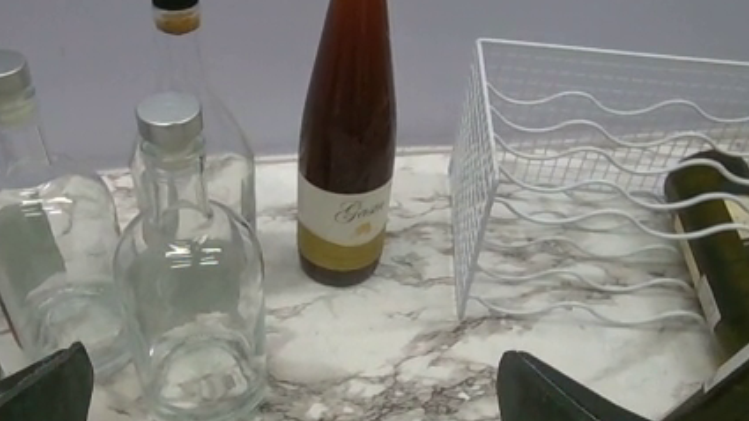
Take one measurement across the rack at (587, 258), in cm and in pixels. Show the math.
True size: about 23.3 cm
Opposite edges: (659, 323), (671, 57)
Size in pixels = sqrt((671 - 659)^2 + (323 - 57)^2) = 266 px
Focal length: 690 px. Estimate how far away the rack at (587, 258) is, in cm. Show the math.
Distance = focal length * true size / size in pixels = 690 * 23.3 / 266 = 60.4 cm
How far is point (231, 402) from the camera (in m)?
0.475
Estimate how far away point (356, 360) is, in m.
0.544
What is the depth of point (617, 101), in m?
0.630
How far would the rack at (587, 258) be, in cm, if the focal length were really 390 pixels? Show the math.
Distance = focal length * true size / size in pixels = 390 * 23.3 / 266 = 34.2 cm
